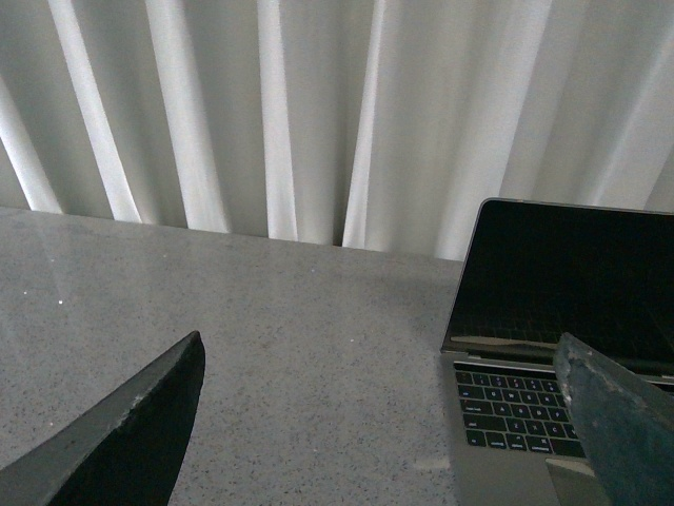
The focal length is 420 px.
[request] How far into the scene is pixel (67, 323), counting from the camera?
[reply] 50.5 centimetres
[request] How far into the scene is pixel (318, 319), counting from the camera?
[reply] 53.4 centimetres
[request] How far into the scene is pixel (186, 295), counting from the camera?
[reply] 56.2 centimetres
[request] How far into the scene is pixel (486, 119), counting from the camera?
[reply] 55.4 centimetres
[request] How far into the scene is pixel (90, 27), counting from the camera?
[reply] 55.0 centimetres
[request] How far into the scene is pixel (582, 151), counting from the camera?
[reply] 58.5 centimetres
